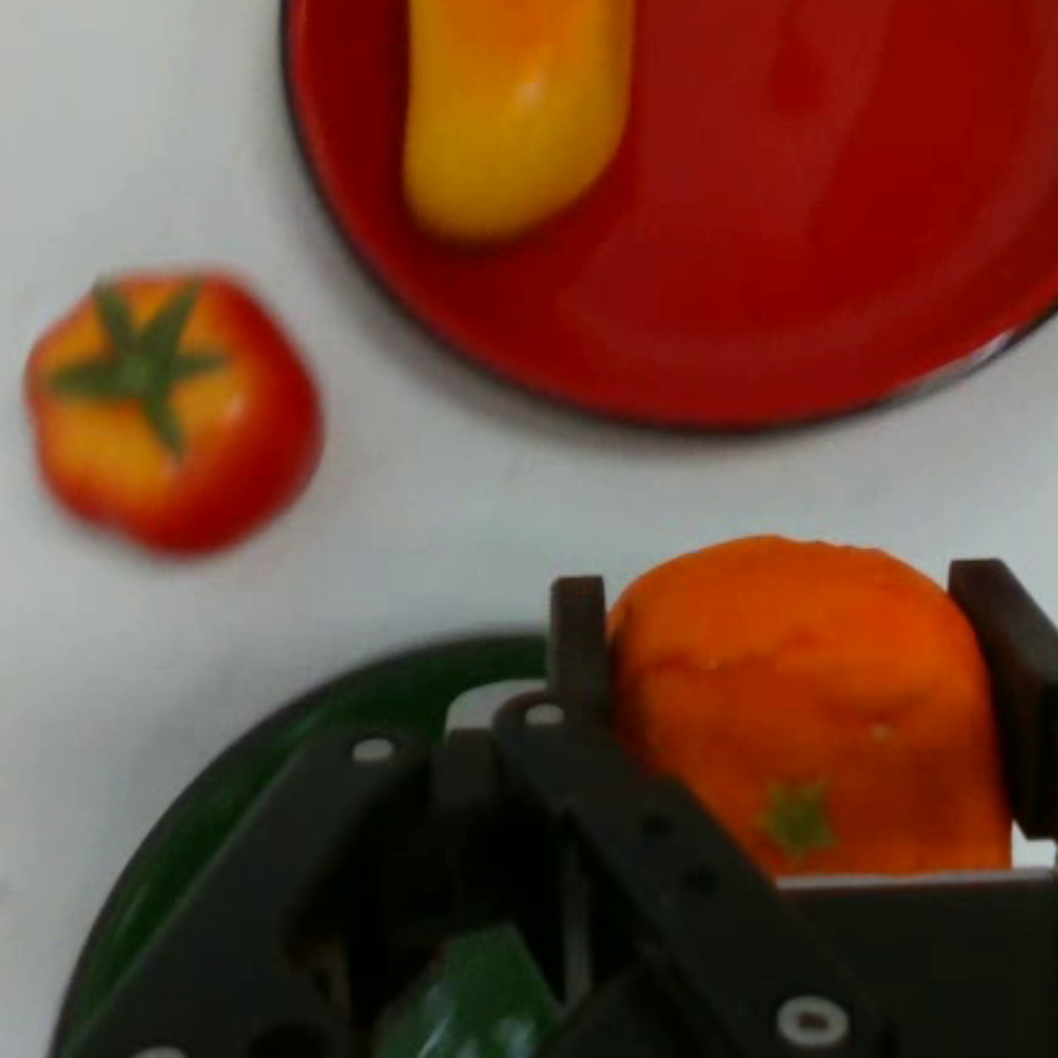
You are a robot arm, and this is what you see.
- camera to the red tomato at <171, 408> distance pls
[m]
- Somewhere near 0.358 m.
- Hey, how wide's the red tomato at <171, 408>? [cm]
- My estimate is 6.9 cm.
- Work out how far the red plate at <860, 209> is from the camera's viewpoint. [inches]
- About 15.6 in from the camera.
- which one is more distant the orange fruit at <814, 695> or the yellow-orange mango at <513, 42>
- Farther: the yellow-orange mango
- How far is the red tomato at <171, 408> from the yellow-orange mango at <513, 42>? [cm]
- Roughly 12.7 cm.
